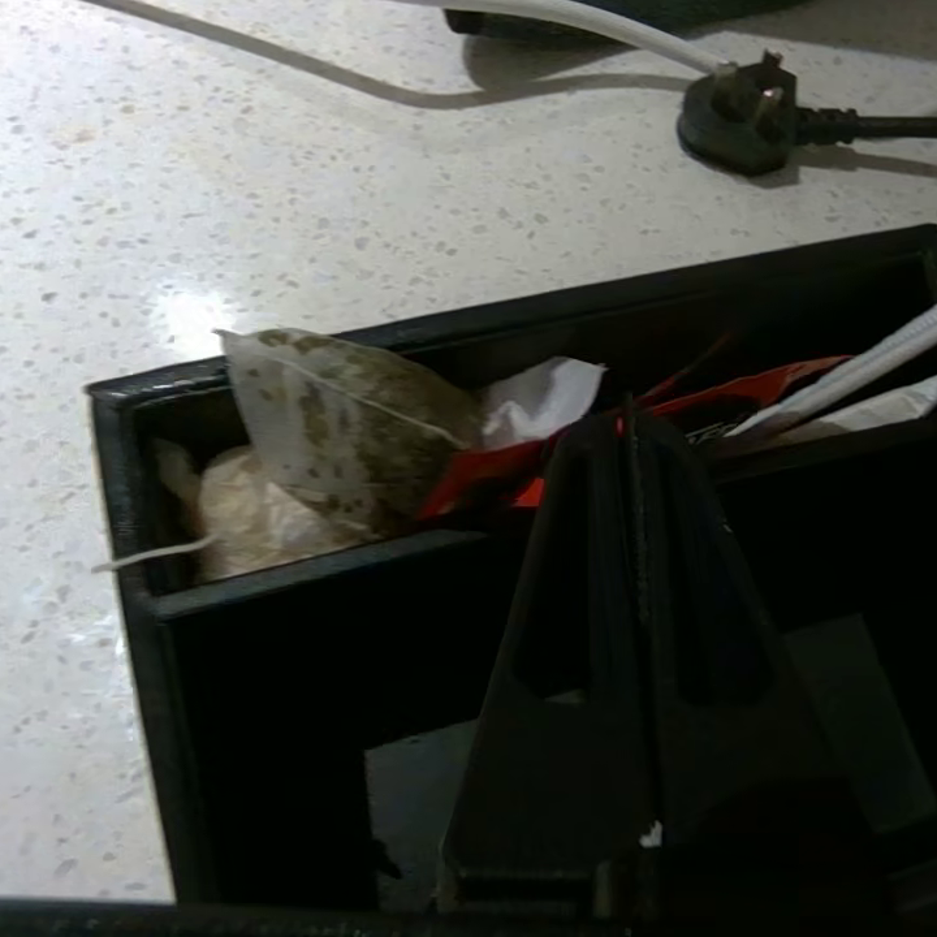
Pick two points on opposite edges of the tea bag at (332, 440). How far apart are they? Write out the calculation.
Actual size ≈ 2.9 cm
Opposite edges: (311, 509), (361, 346)
Size in the image = sqrt((361 - 311)^2 + (509 - 346)^2) = 170 px
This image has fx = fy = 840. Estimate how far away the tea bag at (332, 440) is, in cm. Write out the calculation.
Depth = focal length * actual size / size in the image = 840 * 2.9 / 170 = 14.3 cm
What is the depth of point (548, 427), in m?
0.152
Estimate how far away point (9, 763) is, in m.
0.205
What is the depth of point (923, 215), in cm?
29.1
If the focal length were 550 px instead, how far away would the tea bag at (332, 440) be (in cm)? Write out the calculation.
Depth = focal length * actual size / size in the image = 550 * 2.9 / 170 = 9.4 cm
